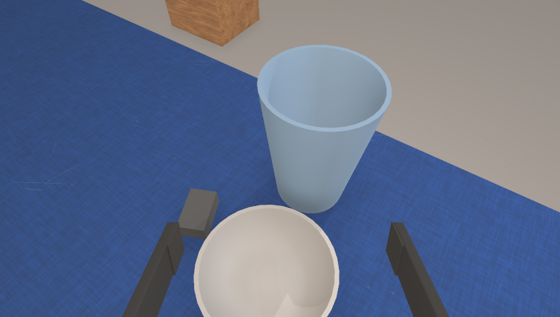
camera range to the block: 25 centimetres
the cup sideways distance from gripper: 3 centimetres right
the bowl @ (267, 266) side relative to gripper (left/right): Left
